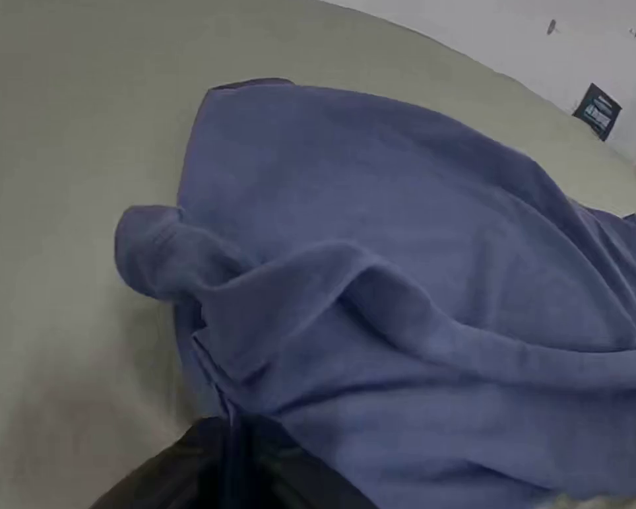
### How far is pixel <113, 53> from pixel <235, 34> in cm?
About 14.9 centimeters.

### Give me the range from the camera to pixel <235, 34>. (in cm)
About 36.0 centimeters.

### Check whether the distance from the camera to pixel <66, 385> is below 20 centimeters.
Yes.

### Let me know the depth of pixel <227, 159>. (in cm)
About 18.9 centimeters.

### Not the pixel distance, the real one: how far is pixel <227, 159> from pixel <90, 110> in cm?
About 10.5 centimeters.

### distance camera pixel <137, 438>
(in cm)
About 10.3 centimeters.

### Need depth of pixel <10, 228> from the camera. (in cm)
About 12.9 centimeters.

